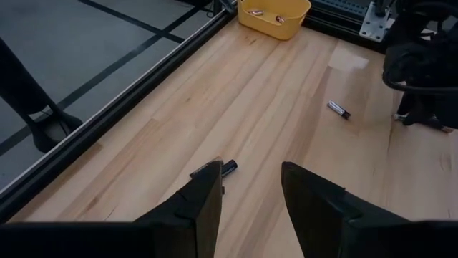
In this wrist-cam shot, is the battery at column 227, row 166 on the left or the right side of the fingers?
Left.

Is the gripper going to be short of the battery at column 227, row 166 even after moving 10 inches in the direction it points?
No.

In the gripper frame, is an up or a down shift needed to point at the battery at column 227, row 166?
Down.

